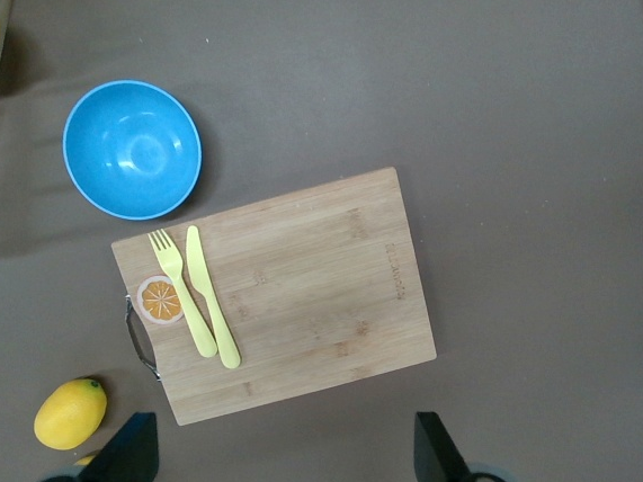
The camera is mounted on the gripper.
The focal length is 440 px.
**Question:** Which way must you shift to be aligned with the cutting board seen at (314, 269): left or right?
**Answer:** right

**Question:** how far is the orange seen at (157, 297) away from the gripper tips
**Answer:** approx. 14.6 inches

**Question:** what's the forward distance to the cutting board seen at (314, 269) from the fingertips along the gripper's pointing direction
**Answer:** approx. 13.3 inches

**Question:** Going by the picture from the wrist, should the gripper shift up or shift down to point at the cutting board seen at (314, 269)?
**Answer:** up

